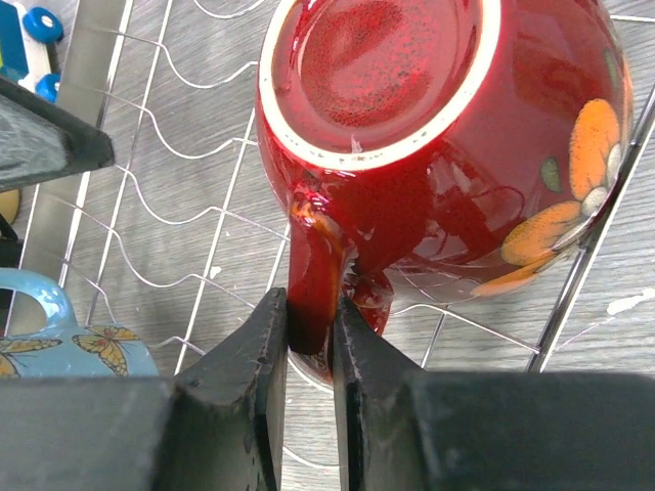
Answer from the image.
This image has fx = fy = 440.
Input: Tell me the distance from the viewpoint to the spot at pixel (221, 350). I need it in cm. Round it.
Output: 10 cm
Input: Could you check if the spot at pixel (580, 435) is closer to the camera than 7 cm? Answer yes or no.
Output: yes
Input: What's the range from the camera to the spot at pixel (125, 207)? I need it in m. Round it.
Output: 0.34 m
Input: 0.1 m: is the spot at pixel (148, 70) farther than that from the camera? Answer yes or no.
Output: yes
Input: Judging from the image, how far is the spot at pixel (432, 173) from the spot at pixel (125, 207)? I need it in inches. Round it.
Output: 12 in
